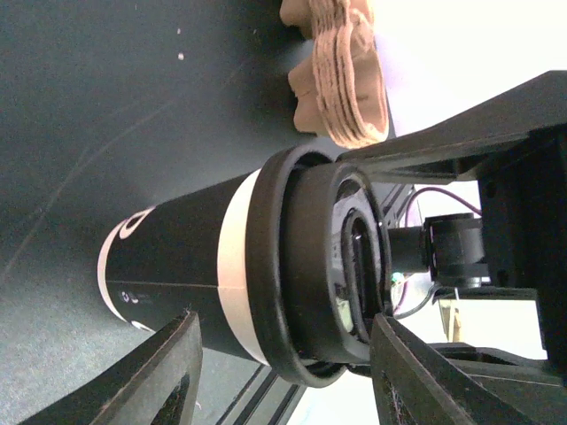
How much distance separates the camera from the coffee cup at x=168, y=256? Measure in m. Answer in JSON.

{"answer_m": 0.124}

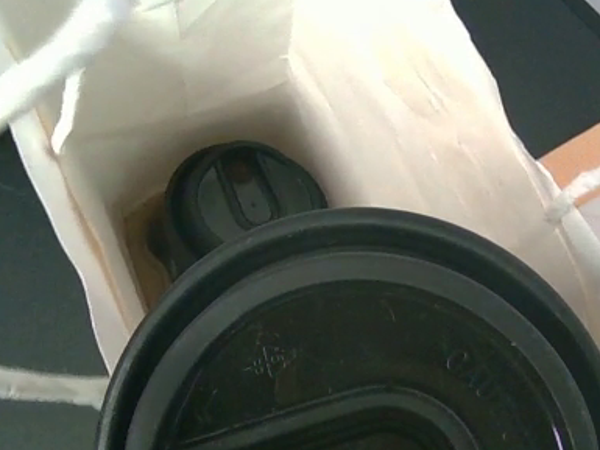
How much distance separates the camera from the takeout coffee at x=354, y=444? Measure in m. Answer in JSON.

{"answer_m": 0.088}

